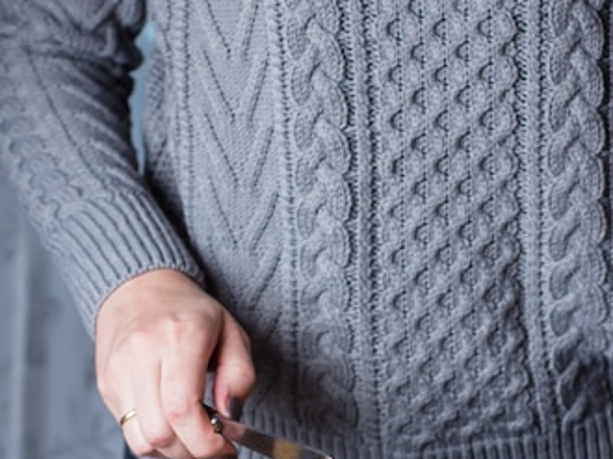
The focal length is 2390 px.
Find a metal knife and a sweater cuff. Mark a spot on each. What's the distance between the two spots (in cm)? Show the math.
Metal knife: pixel (273, 446), depth ≈ 136.0 cm
Sweater cuff: pixel (116, 248), depth ≈ 148.4 cm
Offset across the image ≈ 15.7 cm
Depth offset = 148.4 - 136.0 = 12.4 cm
Distance = √(offset across the image² + depth offset²) = √(15.7² + 12.4²) = 20.0 cm
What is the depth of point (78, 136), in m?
1.556
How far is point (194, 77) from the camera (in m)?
1.515
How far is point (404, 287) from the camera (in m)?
1.484
